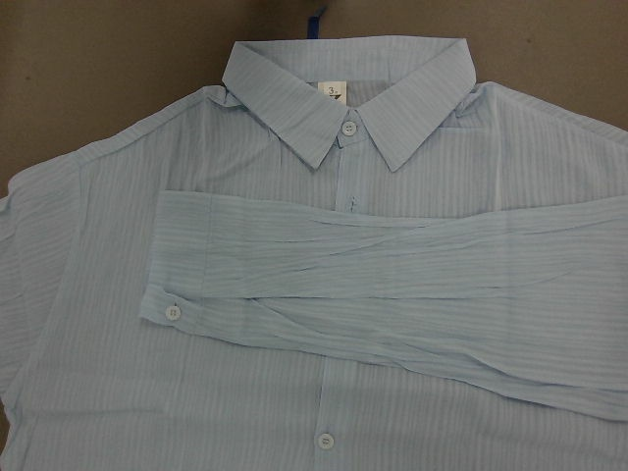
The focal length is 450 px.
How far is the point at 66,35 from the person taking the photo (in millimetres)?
441

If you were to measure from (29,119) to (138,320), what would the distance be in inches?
8.86

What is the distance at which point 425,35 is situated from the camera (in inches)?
15.48

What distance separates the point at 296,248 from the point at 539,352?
20.3cm

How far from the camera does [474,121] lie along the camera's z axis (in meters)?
0.37

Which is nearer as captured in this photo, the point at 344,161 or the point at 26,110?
the point at 344,161

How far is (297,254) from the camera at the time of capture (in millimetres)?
378

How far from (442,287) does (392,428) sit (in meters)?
0.12

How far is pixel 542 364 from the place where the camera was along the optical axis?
0.34 m

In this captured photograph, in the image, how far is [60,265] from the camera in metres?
0.41

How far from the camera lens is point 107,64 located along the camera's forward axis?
43.0 centimetres

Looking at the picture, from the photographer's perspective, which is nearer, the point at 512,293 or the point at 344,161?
the point at 512,293

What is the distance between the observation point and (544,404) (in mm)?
336

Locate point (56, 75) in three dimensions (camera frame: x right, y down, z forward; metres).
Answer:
(-0.250, -0.153, 0.436)

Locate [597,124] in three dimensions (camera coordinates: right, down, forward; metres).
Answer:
(0.226, -0.088, 0.362)

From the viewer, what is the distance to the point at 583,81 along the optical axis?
0.37 m

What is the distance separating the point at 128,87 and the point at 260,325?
25.4 centimetres

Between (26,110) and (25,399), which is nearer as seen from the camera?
(25,399)

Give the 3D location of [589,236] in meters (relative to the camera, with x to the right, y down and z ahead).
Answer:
(0.212, 0.002, 0.351)

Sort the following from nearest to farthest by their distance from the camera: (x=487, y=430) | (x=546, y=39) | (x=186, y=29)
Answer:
(x=487, y=430) → (x=546, y=39) → (x=186, y=29)

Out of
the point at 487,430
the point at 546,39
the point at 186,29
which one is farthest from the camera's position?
the point at 186,29

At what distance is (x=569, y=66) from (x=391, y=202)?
186 millimetres

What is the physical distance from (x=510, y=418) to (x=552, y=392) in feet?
0.12
